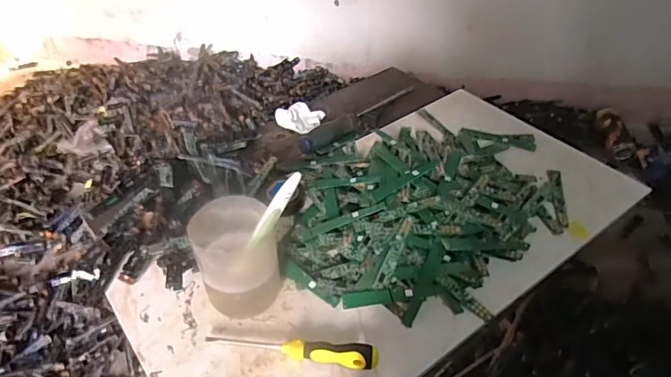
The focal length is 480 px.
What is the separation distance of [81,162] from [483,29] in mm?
1115

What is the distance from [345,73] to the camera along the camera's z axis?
1444mm

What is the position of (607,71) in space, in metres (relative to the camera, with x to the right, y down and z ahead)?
(0.695, -0.299, 1.315)

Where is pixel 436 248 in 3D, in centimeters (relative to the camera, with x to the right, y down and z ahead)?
(10.2, 6.2, 49.7)

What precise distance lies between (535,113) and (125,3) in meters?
1.21

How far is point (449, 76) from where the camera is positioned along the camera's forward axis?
1374 mm

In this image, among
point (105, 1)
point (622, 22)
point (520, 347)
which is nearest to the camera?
point (520, 347)

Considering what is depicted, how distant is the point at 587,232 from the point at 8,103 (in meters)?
1.52

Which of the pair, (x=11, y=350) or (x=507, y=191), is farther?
(x=11, y=350)

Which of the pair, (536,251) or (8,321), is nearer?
(536,251)

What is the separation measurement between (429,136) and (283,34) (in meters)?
0.88

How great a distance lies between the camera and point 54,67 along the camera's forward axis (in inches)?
61.42

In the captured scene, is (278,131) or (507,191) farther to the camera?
(278,131)

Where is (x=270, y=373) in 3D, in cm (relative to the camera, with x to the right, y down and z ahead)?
(-5.8, 16.5, 41.6)

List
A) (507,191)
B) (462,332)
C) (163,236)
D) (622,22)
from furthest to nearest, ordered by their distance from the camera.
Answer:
(622,22), (507,191), (163,236), (462,332)

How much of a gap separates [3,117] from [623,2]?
164.8 cm

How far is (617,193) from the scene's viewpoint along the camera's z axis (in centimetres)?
58.6

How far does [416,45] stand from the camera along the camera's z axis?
1354mm

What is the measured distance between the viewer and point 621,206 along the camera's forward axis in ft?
1.88

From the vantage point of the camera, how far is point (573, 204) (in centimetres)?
59.6

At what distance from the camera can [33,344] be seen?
33.09 inches

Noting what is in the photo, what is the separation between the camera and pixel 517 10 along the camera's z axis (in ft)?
4.05

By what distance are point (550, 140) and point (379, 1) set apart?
0.78m
